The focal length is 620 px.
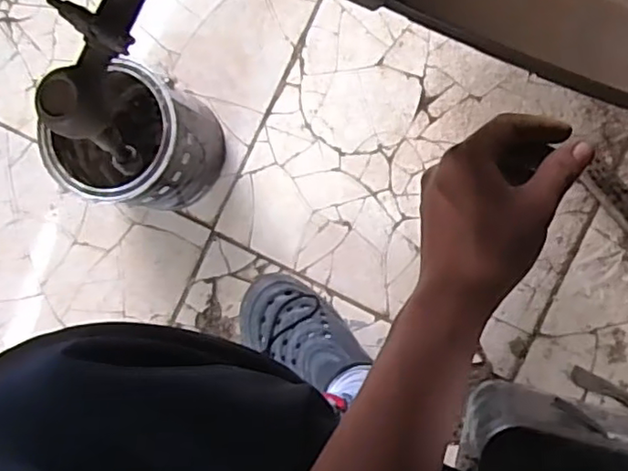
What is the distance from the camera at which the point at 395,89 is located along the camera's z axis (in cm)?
74.1

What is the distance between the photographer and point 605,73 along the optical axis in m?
0.449

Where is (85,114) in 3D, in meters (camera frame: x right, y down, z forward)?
(-0.138, -0.073, 0.382)

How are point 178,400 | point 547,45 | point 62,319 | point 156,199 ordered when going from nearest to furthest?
point 178,400
point 547,45
point 156,199
point 62,319

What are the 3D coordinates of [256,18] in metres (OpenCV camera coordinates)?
(-0.071, -0.271, 0.779)

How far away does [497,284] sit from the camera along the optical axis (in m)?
0.332

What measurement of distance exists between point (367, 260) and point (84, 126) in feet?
1.419

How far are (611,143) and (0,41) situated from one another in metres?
0.793

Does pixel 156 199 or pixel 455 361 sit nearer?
pixel 455 361

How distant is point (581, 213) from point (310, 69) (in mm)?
366

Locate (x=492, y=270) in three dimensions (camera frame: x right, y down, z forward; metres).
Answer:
(0.097, 0.019, 0.329)

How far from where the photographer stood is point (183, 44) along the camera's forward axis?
784 mm

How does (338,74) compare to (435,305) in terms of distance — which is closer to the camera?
(435,305)

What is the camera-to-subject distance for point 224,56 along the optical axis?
78.3 cm

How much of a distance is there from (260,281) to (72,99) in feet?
1.279

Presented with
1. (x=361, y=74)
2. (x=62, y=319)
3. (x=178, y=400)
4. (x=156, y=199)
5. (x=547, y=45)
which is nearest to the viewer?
(x=178, y=400)

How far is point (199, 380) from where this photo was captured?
1.062ft

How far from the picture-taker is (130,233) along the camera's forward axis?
2.558 feet

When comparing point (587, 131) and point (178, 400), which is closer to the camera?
point (178, 400)

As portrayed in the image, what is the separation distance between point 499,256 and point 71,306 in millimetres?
649

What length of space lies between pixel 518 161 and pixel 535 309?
334mm

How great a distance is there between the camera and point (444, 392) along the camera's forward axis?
312 millimetres

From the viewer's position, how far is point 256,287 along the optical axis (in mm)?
727
